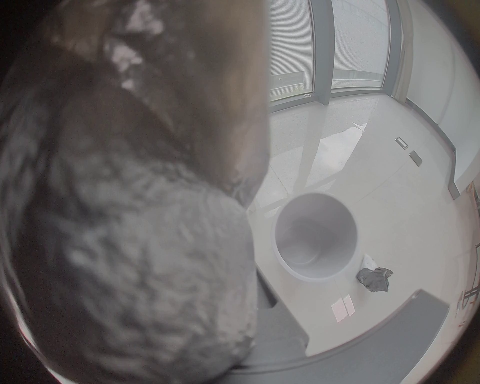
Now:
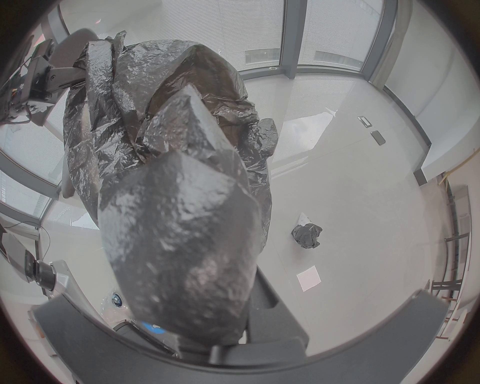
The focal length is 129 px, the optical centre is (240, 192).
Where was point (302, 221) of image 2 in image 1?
[368, 264]
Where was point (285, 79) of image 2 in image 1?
[320, 105]
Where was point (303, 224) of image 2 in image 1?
[371, 268]
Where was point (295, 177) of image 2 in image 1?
[355, 215]
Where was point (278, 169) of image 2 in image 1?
hidden
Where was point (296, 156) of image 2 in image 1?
[353, 191]
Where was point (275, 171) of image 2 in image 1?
hidden
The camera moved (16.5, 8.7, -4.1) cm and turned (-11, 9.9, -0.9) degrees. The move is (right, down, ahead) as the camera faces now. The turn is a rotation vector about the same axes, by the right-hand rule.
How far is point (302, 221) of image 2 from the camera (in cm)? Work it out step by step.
In image 1: (368, 264)
Lens distortion: too large to triangulate
Depth by eye ≈ 49.7 cm
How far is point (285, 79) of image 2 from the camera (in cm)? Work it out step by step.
In image 1: (320, 105)
Lens distortion: too large to triangulate
Depth by eye ≈ 89.2 cm
